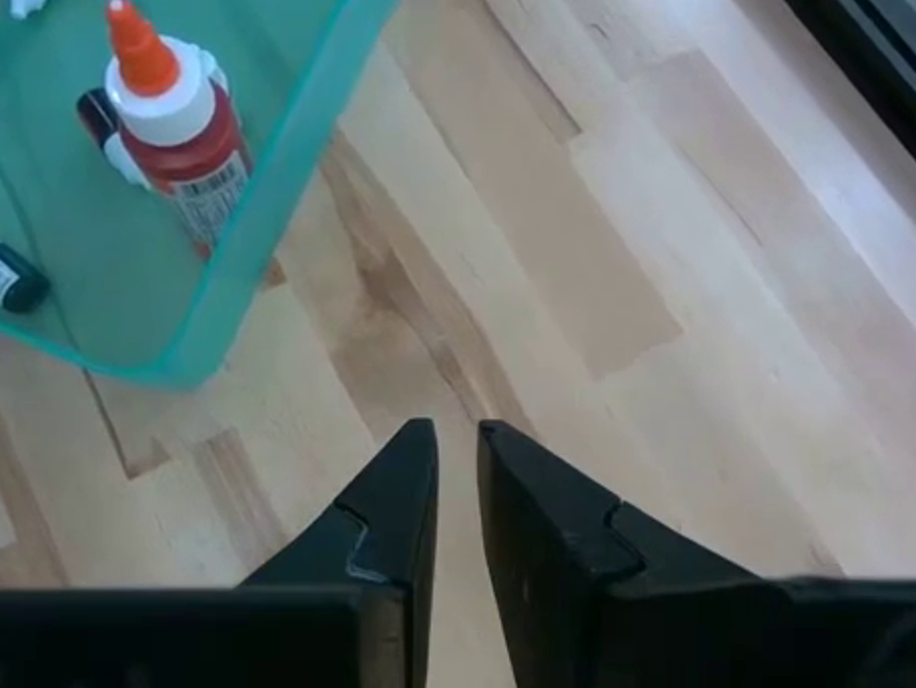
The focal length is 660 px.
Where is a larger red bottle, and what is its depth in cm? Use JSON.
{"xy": [183, 139], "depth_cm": 18.4}
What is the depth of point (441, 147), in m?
0.286
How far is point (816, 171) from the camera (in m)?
0.287
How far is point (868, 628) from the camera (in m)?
0.036
